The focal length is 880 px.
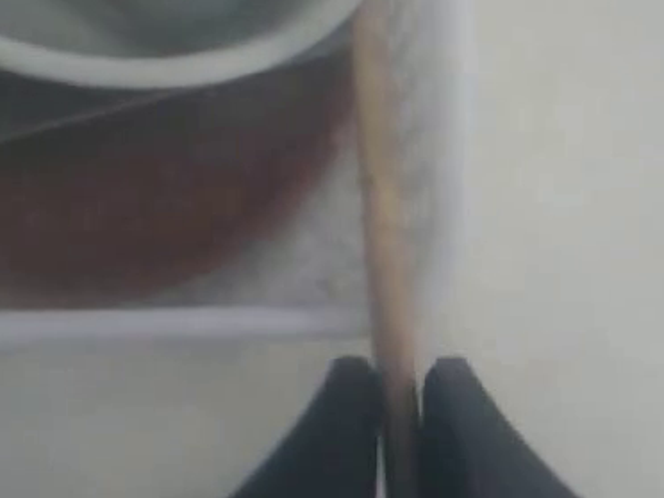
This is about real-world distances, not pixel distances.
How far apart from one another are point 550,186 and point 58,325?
124 mm

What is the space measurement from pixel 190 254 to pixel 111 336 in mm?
25

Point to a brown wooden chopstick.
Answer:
[379,211]

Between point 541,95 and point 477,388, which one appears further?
point 541,95

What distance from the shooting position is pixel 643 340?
221 millimetres

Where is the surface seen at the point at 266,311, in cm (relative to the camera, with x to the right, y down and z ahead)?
(-1.5, 1.4, 20.6)

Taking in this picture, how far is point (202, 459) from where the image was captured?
20.4cm

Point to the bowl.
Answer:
(109,50)

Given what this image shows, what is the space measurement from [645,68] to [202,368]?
142 millimetres

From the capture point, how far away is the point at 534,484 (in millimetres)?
83

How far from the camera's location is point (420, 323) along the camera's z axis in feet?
0.697

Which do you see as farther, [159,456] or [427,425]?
[159,456]

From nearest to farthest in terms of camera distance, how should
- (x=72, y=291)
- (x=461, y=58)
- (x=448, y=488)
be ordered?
(x=448, y=488)
(x=72, y=291)
(x=461, y=58)

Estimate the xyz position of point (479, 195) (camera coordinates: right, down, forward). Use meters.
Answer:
(0.038, -0.014, 0.222)

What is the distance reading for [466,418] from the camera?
0.318 ft

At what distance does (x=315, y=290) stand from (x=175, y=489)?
53 mm

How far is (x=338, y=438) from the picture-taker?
0.093 meters

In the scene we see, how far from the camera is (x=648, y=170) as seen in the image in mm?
229

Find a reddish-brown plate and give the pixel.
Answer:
[109,199]

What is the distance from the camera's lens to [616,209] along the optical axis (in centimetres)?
22.6
